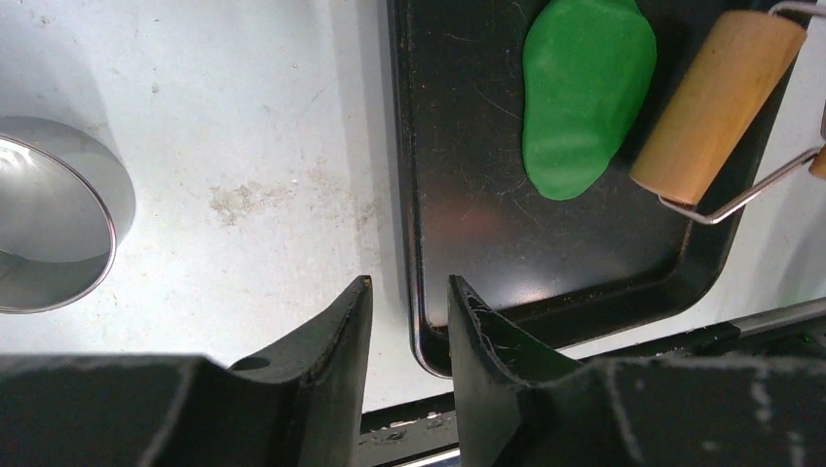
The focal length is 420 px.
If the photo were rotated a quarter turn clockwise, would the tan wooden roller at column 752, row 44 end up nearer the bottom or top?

bottom

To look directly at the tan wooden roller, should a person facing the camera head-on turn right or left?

left

